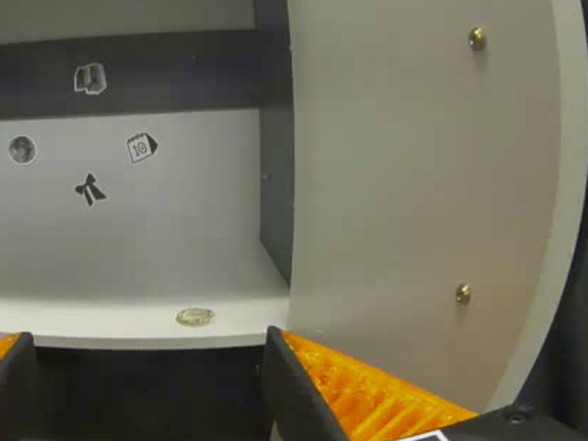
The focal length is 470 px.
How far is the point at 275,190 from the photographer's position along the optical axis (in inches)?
21.41

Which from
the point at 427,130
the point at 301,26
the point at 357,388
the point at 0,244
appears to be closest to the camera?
the point at 357,388

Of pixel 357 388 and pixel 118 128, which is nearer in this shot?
pixel 357 388

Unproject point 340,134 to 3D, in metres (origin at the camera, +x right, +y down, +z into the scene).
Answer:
(0.028, -0.055, 0.264)

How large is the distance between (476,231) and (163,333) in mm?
300

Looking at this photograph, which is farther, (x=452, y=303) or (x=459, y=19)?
(x=452, y=303)

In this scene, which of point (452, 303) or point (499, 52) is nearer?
point (499, 52)

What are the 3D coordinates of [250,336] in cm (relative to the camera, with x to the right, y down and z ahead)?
(-3.2, 11.6, 39.0)

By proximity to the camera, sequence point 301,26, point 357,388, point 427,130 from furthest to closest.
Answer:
point 301,26 → point 427,130 → point 357,388

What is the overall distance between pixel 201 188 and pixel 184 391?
0.320 meters

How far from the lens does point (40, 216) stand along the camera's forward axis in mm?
579

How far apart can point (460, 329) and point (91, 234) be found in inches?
22.43

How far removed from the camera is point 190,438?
47.3 cm

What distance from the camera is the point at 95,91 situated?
551 millimetres

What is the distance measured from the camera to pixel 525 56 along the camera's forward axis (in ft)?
0.365

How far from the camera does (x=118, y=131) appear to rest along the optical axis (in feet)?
1.892

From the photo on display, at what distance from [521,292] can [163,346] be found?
12.35 inches

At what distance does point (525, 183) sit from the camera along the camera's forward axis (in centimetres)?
12.2

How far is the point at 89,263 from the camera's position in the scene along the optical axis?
515 millimetres

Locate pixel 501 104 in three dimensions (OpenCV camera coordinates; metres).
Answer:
(0.066, -0.036, 0.127)

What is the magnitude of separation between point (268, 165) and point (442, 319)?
1.433ft

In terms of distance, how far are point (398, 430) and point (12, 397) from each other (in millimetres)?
104

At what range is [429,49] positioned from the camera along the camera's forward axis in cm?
16.0
